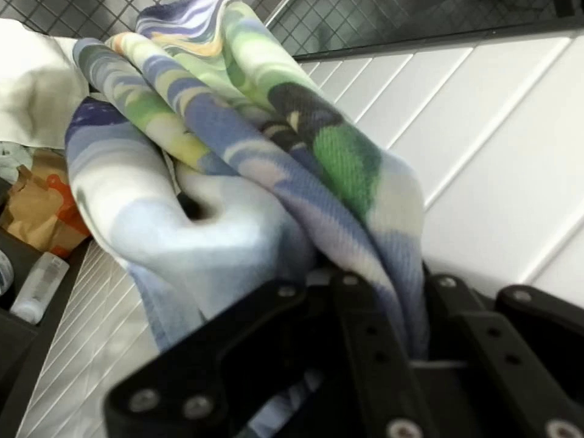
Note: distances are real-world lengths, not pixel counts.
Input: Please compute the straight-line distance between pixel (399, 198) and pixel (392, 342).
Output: 5.5 cm
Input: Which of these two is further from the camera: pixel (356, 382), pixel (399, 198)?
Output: pixel (399, 198)
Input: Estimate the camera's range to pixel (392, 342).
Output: 9.4 cm
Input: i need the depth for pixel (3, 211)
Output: 101.1 cm
